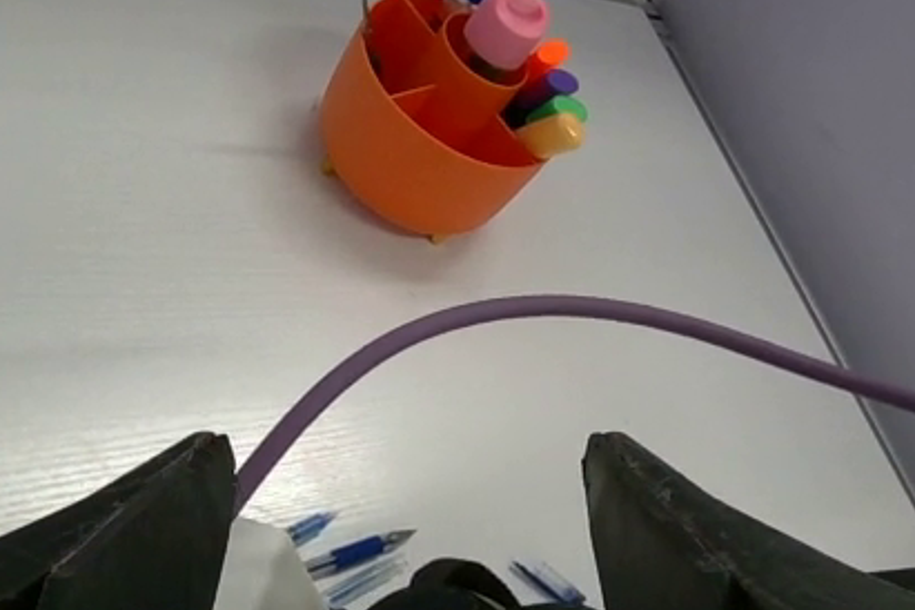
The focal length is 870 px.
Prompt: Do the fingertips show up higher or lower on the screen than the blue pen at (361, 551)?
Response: higher

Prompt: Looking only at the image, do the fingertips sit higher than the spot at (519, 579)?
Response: yes

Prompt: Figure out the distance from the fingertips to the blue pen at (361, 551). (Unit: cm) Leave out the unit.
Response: 32.3

